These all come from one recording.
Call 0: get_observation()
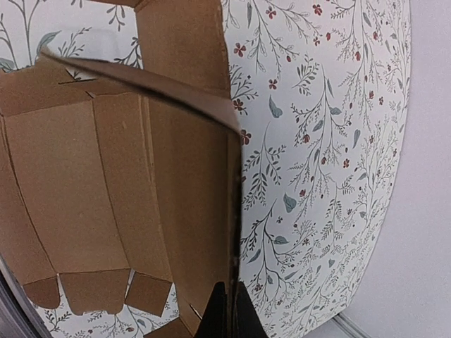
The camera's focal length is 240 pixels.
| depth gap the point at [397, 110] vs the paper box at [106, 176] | 8 inches. |
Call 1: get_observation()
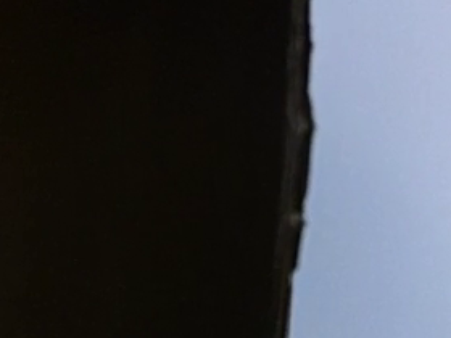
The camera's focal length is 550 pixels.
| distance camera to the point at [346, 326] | 26 inches. |
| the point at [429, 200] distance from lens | 24 inches. |
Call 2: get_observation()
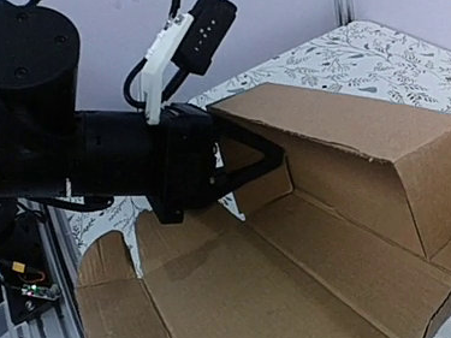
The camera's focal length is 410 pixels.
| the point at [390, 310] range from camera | 7 inches. |
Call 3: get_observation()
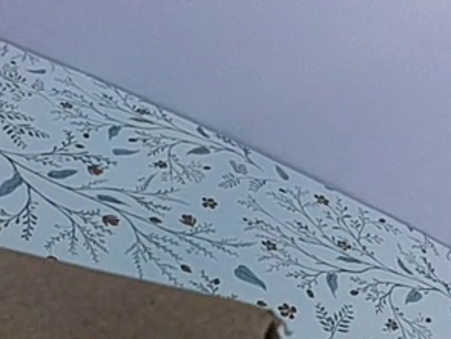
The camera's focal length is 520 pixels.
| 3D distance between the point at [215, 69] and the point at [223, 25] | 2 inches. |
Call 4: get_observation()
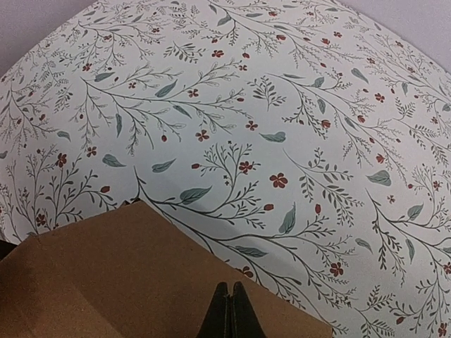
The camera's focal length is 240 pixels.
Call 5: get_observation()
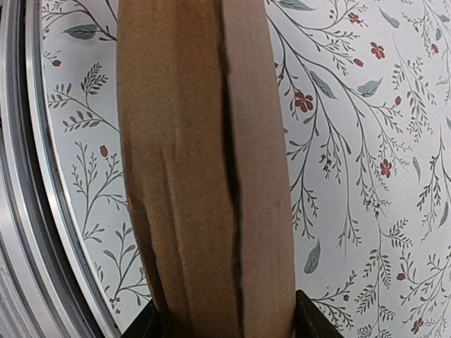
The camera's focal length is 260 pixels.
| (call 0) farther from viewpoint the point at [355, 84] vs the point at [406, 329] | The point at [406, 329]. |
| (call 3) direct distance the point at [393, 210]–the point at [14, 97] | 18 inches. |
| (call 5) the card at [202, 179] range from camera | 3 inches. |
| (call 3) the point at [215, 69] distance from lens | 24 inches. |
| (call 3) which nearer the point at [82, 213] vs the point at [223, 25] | The point at [82, 213]. |
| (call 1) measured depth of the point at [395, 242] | 25 inches. |
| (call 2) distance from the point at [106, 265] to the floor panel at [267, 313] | 5 inches. |
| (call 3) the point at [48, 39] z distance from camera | 26 inches. |
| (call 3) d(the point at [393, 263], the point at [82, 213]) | 13 inches. |
